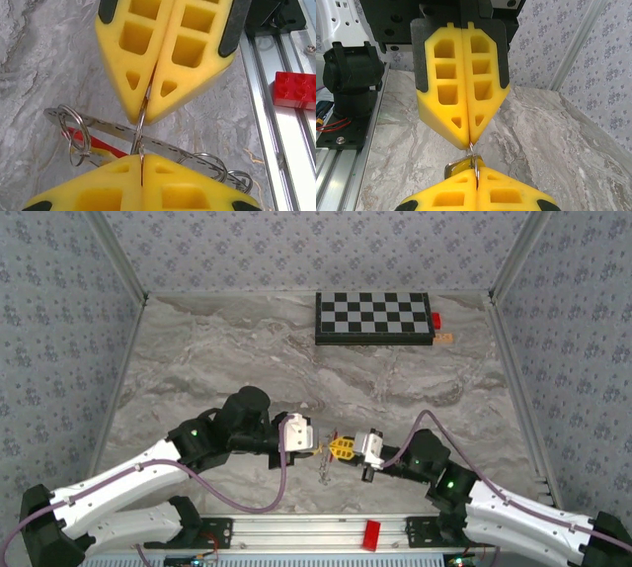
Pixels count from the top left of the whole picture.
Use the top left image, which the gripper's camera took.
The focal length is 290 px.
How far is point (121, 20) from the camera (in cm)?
10.1
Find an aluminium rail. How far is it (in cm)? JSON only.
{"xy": [298, 137], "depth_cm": 28.7}
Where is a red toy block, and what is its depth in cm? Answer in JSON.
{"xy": [309, 91], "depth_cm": 28.9}
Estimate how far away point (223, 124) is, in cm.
30.9
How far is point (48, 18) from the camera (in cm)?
44.8
